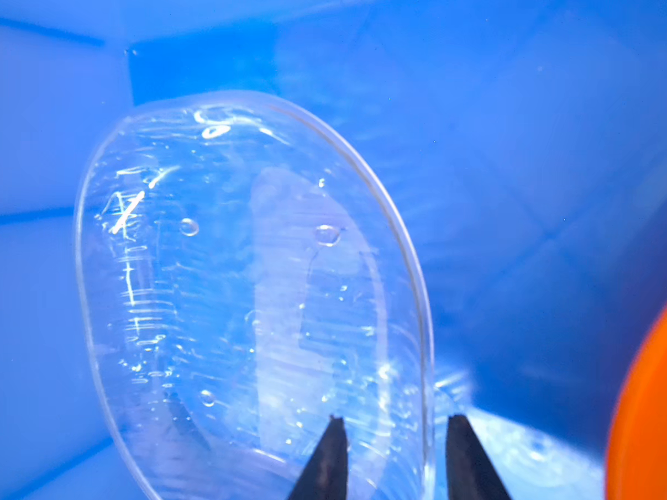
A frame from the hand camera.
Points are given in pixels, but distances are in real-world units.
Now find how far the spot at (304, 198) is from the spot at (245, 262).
I'd say 3.5 centimetres.
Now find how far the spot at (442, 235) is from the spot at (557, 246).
I'd say 2.8 centimetres.
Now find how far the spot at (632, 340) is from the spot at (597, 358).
I'd say 0.9 centimetres.
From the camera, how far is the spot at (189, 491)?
Somewhere near 15.8 centimetres.
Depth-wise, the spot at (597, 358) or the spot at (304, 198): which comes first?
The spot at (597, 358) sits closer.
